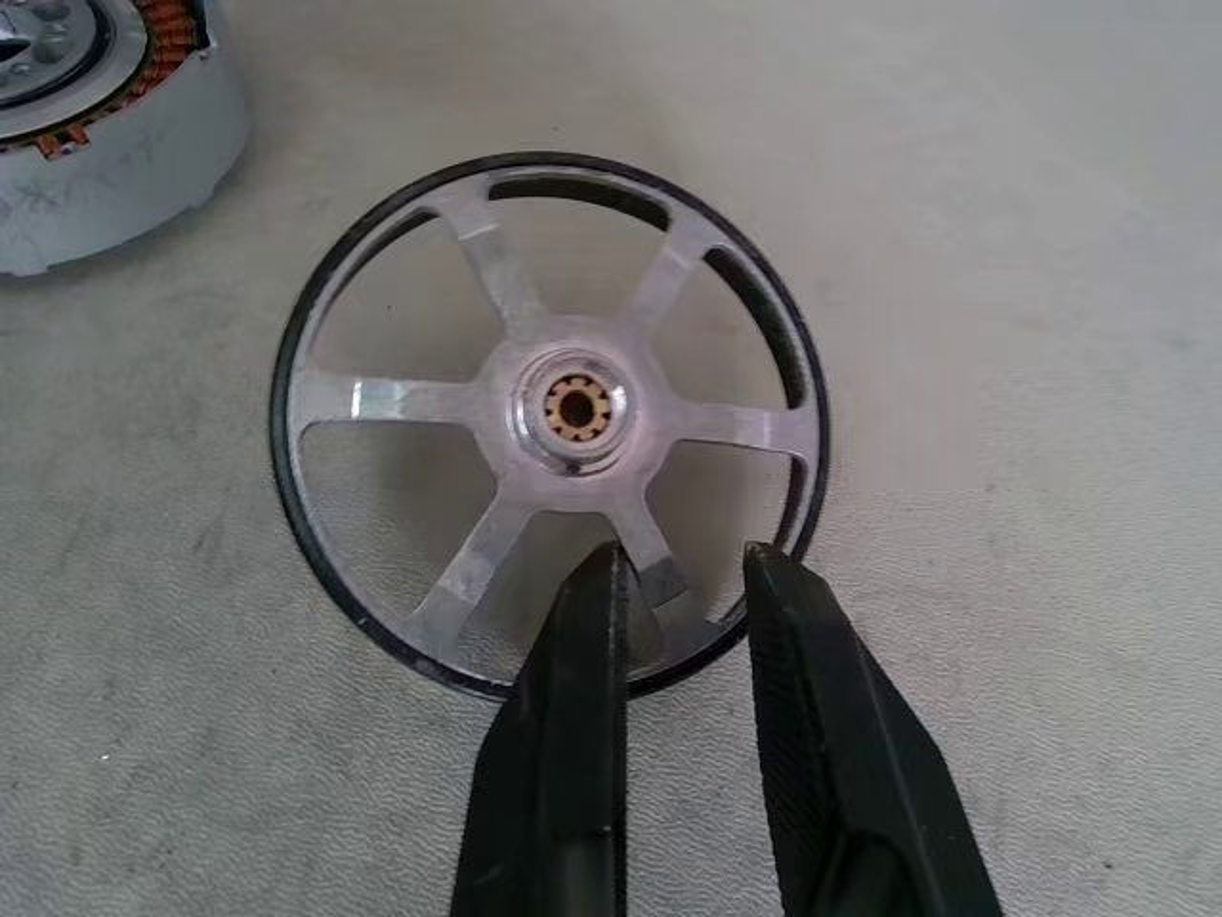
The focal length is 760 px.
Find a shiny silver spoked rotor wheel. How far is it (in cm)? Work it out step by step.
Location: (575, 415)
Endpoints: (272, 424), (827, 424)
Size in pixels = 827 - 272 = 555 px
True size: about 7.6 cm
Depth = focal length * true size / size in pixels = 760 * 7.6 / 555 = 10.4 cm
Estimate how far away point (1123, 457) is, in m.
0.147
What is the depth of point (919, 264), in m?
0.168
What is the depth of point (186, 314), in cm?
14.3
